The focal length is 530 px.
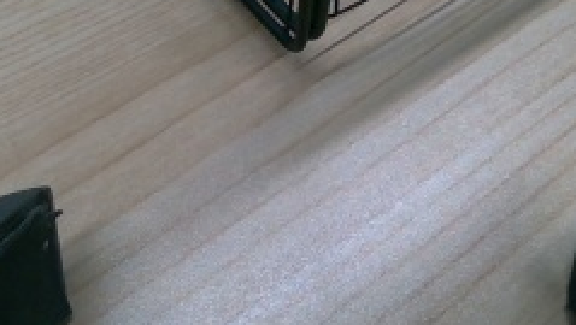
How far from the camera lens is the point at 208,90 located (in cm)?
11.8

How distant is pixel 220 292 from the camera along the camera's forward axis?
9.7 cm

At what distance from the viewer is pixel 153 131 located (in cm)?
11.3

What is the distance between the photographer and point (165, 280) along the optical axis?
0.098 meters

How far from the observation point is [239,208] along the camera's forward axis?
105 mm

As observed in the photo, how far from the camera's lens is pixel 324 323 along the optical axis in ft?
0.312

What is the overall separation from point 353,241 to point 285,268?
0.014 m

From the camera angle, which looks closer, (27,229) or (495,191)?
(27,229)

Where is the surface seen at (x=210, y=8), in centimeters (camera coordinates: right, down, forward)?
(-1.9, -3.8, 13.0)

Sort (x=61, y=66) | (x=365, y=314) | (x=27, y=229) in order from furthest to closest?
(x=61, y=66) → (x=365, y=314) → (x=27, y=229)

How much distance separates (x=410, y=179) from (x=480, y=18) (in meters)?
0.050

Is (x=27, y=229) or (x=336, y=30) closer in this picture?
(x=27, y=229)

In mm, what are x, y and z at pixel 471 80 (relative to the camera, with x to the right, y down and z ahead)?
(42, -19, 122)

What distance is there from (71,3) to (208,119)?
5.0 cm

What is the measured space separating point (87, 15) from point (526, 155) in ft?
0.350

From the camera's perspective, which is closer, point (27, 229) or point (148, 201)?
point (27, 229)

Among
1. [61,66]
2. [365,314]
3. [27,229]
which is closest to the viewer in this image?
[27,229]

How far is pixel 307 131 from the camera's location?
0.114 metres

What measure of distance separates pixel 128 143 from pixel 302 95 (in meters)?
0.040

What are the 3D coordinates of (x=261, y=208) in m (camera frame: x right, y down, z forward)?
(-0.005, 0.009, 0.105)

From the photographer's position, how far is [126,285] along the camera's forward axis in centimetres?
9.7

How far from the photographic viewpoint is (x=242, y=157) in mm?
111
